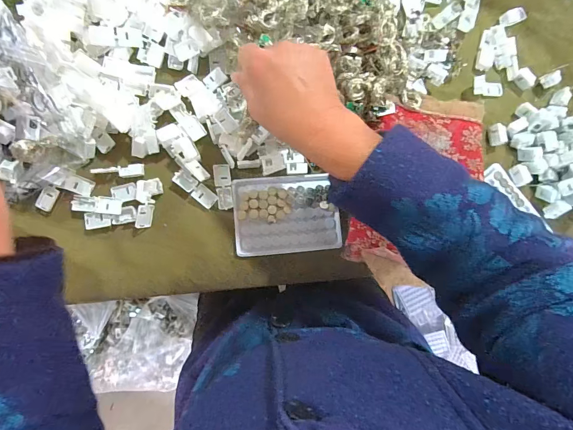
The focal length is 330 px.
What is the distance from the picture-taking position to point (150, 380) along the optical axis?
2.761 feet

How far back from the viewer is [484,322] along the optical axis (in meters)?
0.246

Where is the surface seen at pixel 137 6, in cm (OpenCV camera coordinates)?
(-17.1, -23.9, 37.5)

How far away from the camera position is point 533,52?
1.534ft

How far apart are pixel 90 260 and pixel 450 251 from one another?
368 mm

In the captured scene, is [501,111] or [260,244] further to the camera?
[501,111]

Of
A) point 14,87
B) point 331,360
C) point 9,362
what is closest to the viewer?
point 9,362

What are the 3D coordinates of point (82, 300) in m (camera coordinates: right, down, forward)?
(-0.225, 0.094, 0.360)

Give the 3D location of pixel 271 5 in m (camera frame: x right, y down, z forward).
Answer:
(-0.017, -0.236, 0.368)

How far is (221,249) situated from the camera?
1.279 ft

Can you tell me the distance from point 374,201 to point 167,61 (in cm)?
30.6

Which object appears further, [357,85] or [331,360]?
[357,85]

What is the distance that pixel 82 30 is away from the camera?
1.201 feet

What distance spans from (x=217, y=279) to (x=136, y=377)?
0.617 meters

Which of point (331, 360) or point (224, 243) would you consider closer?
point (331, 360)

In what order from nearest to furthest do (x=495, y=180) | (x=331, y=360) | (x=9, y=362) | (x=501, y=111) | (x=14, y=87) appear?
1. (x=9, y=362)
2. (x=331, y=360)
3. (x=14, y=87)
4. (x=495, y=180)
5. (x=501, y=111)

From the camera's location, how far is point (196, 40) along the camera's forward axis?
14.77 inches

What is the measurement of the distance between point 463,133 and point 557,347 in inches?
11.37

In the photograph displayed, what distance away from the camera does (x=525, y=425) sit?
0.576 ft

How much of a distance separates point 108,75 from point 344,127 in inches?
11.22

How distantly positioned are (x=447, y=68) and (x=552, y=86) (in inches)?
6.15

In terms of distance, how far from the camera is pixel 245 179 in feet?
1.313

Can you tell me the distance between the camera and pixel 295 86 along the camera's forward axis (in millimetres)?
281
